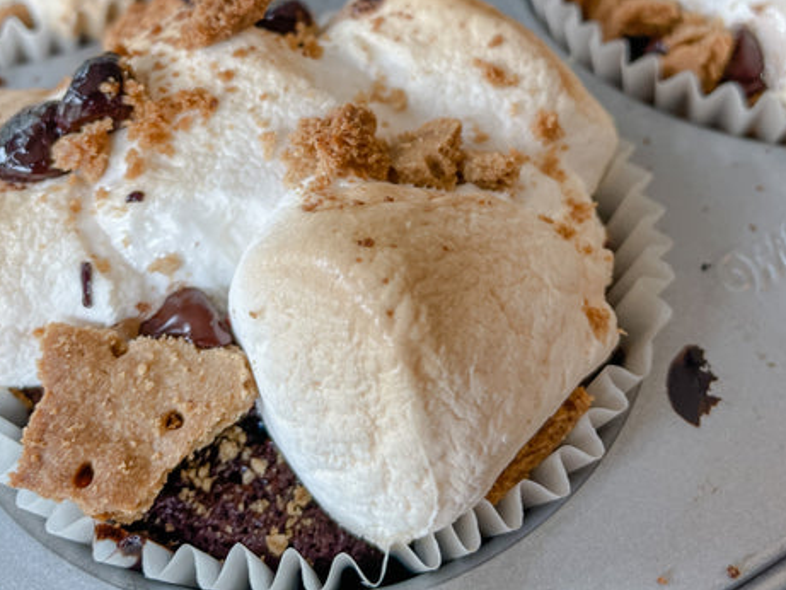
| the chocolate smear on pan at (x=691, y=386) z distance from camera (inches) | 6.6 |
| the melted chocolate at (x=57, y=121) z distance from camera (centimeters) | 16.4 |
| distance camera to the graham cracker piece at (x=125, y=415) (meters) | 0.154 |
